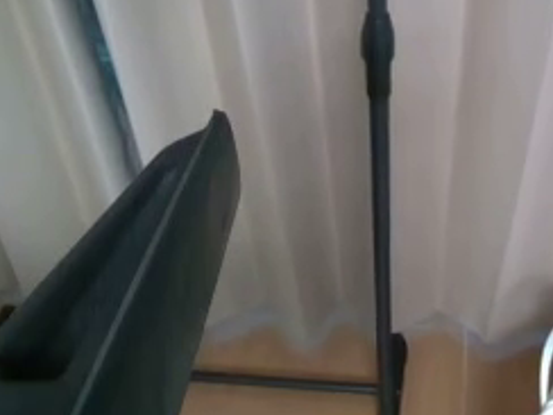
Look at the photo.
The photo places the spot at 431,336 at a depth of 57.2 inches.
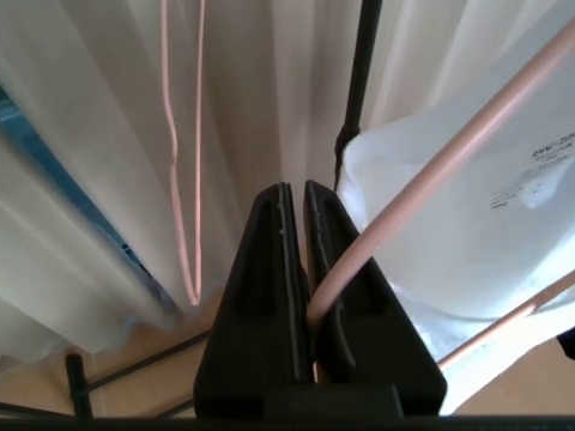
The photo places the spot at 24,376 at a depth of 45.8 inches.
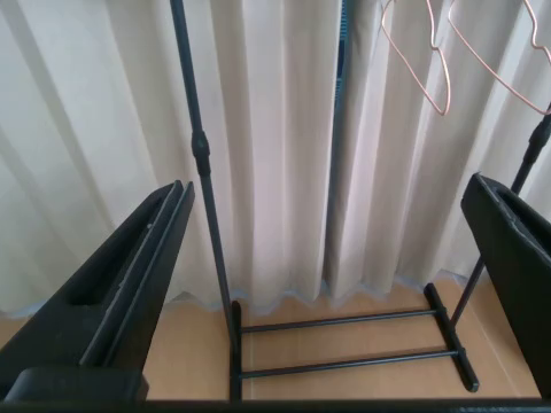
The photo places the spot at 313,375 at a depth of 48.4 inches.
